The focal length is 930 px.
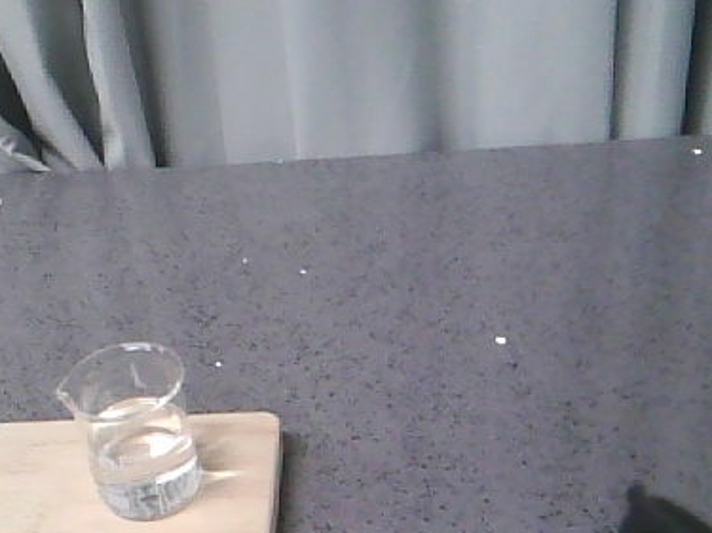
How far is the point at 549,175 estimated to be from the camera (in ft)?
2.19

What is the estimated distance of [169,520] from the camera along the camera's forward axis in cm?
37.9

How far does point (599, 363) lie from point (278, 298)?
0.19 metres

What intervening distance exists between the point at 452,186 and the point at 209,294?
201 millimetres

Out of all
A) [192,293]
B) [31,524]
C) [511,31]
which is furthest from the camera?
[511,31]

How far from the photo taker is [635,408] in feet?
1.48

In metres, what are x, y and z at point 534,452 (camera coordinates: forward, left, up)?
(0.430, -0.082, -0.085)

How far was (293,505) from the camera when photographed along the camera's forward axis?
1.339 ft

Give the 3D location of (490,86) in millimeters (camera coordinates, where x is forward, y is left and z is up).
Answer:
(699, -98, 131)

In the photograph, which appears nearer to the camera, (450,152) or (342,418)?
(342,418)

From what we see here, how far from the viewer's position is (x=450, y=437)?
442 millimetres

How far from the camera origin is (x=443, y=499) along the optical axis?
1.336 feet

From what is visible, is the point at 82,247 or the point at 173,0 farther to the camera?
the point at 173,0

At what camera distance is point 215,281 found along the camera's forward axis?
0.58 m

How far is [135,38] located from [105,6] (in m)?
0.04

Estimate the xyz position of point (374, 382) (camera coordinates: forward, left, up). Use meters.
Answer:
(0.481, -0.010, -0.060)

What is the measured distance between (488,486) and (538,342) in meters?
0.11

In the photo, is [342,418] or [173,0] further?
[173,0]

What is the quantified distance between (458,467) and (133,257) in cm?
28.6

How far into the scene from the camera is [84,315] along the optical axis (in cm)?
55.3

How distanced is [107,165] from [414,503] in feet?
1.43

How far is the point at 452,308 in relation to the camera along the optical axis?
53.5 cm

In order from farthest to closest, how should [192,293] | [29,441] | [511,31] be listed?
[511,31] → [192,293] → [29,441]
